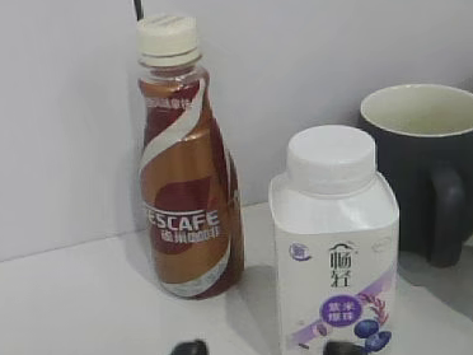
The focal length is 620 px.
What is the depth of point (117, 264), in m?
0.411
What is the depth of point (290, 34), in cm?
41.3
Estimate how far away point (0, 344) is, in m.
0.355
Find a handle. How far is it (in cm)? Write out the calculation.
Location: (449, 192)
Edges: (446, 266), (447, 164)
Apparent size = sqrt((447 - 446)**2 + (266 - 164)**2) = 102 px
Real size ~ 5.7 cm
Depth = focal length * real size / apparent size = 620 * 5.7 / 102 = 34.6 cm
